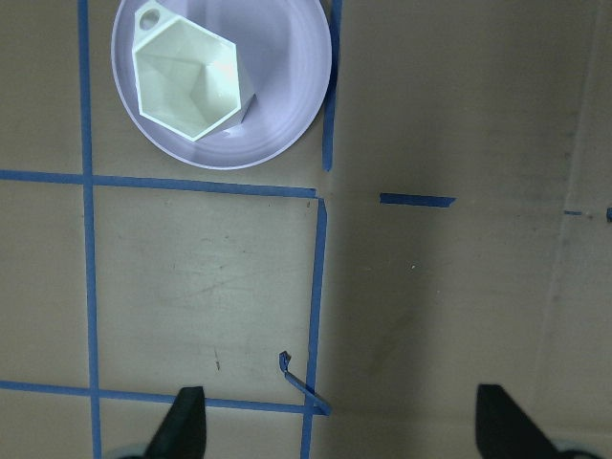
Input: How much distance separates the camera from the spot at (19, 343) (millimetres)? Return JSON.
Output: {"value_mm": 488}
Input: Depth reading at the spot at (336, 323) (millimetres)? Return JSON.
Output: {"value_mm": 467}
Input: what depth is the spot at (251, 75) at
Give it in millimetres. Return JSON.
Output: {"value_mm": 416}
Input: Let me know the depth of the spot at (259, 413). Give it in millimetres. Return JSON.
Output: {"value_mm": 493}
Input: Roughly how far is the spot at (19, 343) from the spot at (554, 318) in the actual scene (millimetres)? Return JSON.
Output: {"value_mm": 576}
Input: How far away from the viewer does the spot at (470, 338) sit (millimetres)? Return JSON.
Output: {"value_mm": 464}
Input: What is the depth value of the spot at (119, 385) (millimetres)? Return JSON.
Output: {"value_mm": 493}
Input: How far off is the spot at (554, 318) from whoever took this picture (millimetres)? Return JSON.
Output: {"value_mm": 456}
